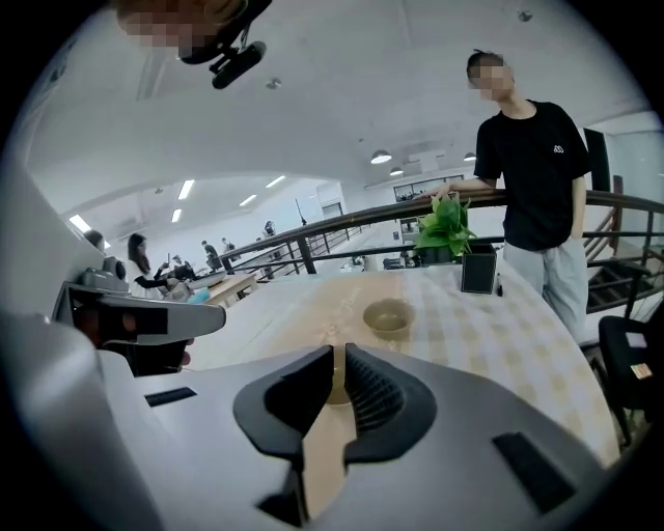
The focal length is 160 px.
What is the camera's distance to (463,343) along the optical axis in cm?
23.9

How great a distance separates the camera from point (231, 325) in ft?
1.799

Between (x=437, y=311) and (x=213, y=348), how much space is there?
2.302 ft

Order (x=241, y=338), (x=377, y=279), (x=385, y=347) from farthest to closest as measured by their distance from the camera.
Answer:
(x=377, y=279) > (x=241, y=338) > (x=385, y=347)

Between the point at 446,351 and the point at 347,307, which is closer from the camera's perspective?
the point at 446,351

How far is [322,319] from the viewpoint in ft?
1.503

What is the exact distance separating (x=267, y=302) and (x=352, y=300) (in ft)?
1.335

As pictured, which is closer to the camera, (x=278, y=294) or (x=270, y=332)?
(x=270, y=332)

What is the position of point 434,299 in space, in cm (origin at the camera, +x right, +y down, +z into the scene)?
(28.2, 9.5, 39.5)

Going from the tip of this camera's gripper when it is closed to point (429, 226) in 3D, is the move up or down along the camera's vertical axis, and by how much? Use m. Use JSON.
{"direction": "up", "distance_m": 0.147}

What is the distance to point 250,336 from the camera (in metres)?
0.454

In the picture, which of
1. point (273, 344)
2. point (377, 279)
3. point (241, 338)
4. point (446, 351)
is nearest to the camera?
point (446, 351)

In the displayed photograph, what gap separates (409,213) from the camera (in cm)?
69.3

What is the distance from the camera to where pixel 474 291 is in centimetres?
34.8

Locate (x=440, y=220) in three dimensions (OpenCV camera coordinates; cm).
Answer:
(25.4, -10.9, 32.7)

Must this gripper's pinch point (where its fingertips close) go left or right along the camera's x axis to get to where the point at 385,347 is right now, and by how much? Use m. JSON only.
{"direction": "right", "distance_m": 0.115}

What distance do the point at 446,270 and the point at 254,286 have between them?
4.825 feet

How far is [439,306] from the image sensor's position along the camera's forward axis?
0.361m

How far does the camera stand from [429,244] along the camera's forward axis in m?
0.334

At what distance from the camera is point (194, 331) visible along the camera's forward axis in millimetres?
126

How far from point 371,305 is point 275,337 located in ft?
0.975

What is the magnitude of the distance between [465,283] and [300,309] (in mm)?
534

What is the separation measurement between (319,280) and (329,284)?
0.100 metres

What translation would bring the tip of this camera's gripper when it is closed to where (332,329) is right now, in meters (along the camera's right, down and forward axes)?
(0.001, 0.120, 0.301)

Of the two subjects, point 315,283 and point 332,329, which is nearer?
point 332,329

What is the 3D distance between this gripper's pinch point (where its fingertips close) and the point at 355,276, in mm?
595

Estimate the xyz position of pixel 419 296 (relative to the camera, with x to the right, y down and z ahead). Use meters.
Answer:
(0.255, 0.092, 0.431)
